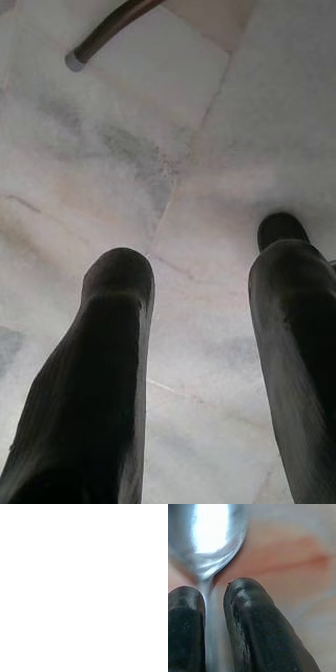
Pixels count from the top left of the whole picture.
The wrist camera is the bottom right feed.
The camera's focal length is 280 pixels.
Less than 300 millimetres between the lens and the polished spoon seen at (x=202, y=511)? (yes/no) yes
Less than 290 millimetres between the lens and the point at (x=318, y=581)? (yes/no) yes
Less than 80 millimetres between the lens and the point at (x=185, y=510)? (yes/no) no
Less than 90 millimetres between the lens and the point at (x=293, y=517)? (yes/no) no
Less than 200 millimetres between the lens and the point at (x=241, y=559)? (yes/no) yes
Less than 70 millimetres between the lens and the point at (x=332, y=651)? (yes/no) no
